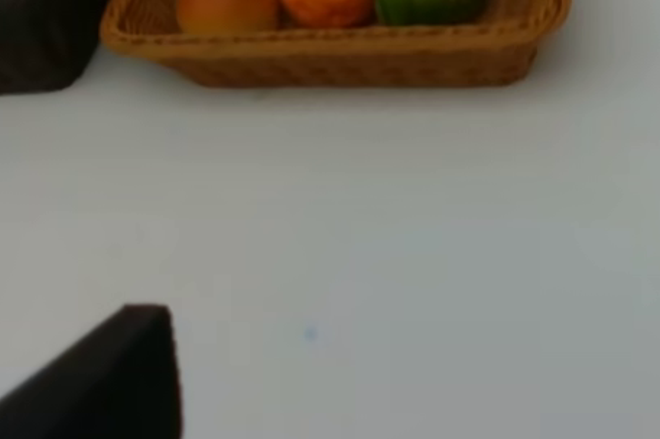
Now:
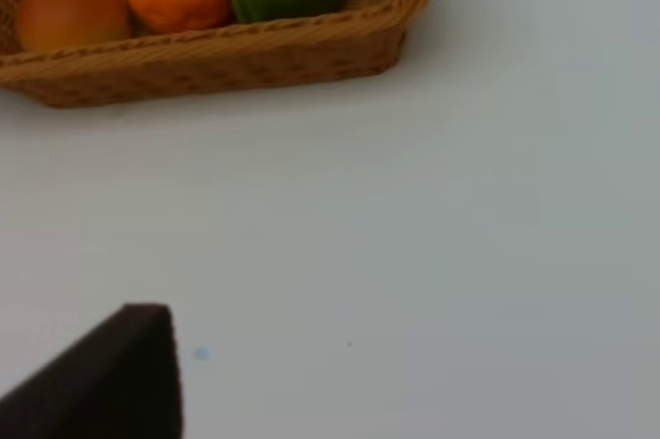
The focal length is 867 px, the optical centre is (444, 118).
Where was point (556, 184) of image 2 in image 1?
out of view
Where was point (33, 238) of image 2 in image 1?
[171, 207]
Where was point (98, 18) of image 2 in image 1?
[251, 7]
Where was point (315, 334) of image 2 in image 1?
[421, 333]
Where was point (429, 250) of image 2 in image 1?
[540, 266]
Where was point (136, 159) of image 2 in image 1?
[270, 144]
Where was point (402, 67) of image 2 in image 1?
[529, 83]
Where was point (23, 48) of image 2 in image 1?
[181, 29]
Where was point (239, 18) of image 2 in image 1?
[379, 19]
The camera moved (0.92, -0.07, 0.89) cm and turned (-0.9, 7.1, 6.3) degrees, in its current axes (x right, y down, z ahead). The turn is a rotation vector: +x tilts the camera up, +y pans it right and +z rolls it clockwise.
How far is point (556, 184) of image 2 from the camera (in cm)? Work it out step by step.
Same point in image 1: out of view, so can't triangulate
Estimated depth: about 47.6 cm
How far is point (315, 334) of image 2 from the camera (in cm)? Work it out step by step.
Same point in image 1: (421, 333)
Lens distortion: small
Without the rotation = (421, 333) rotated by (0.9, -7.1, -6.3) degrees = (336, 328)
Disparity in x = 336 - 315 = 21 px
Pixels from centre = 336 - 444 = -108 px
Depth = (focal length * move right - pixels from centre * move ahead) / disparity = (867 * 0.92 - (-108) * 0.89) / 21 = (797.64 - (-96.12)) / 21 = 893.76 / 21 = 42.6 cm
